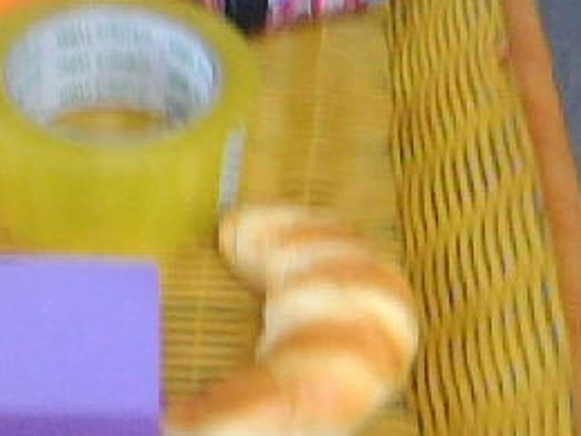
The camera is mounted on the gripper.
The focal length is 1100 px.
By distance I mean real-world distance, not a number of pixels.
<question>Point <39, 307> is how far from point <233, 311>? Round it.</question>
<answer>11 cm</answer>
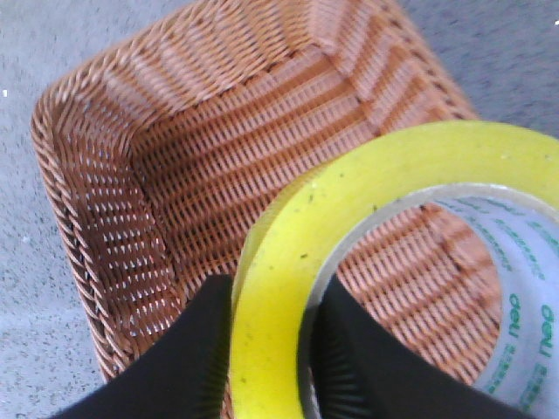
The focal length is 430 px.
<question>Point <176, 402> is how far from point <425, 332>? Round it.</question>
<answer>23 cm</answer>
